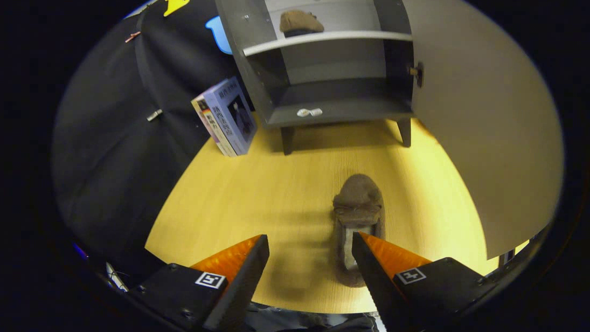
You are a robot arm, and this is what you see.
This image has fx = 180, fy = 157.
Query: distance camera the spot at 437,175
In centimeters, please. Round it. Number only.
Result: 31
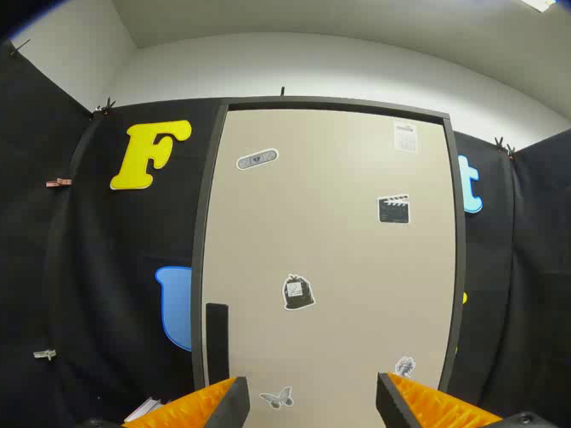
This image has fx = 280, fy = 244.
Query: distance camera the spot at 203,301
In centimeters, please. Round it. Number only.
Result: 37
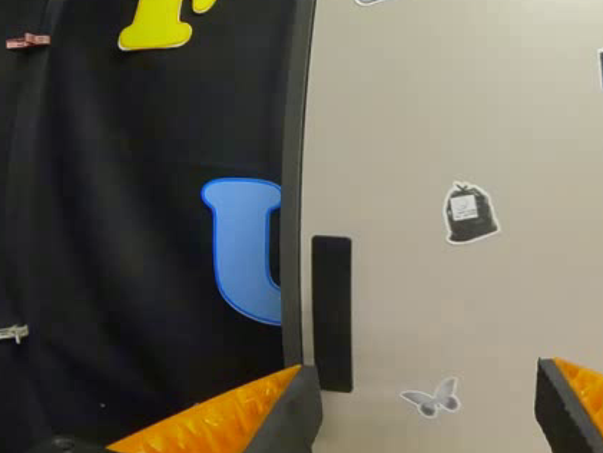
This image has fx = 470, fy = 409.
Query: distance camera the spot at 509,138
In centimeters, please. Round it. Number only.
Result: 33
